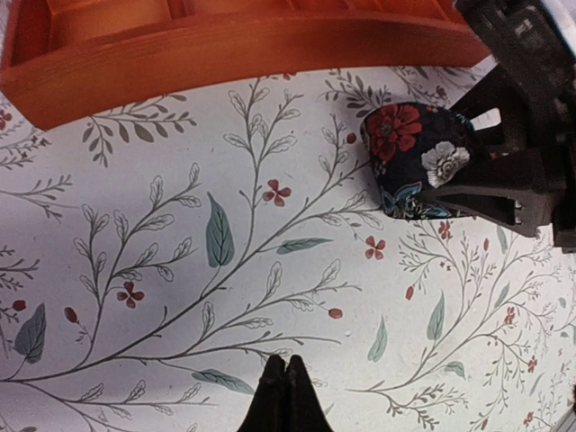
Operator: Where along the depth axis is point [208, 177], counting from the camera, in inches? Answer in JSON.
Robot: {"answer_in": 5.8}
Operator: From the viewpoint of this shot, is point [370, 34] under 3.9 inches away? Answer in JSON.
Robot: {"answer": false}
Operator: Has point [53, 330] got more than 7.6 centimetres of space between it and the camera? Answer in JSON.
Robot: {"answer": true}
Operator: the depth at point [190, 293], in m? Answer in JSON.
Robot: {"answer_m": 0.134}
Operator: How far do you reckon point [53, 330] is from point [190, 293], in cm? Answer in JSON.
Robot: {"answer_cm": 7.4}
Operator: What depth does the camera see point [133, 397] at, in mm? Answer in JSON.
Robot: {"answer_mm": 116}
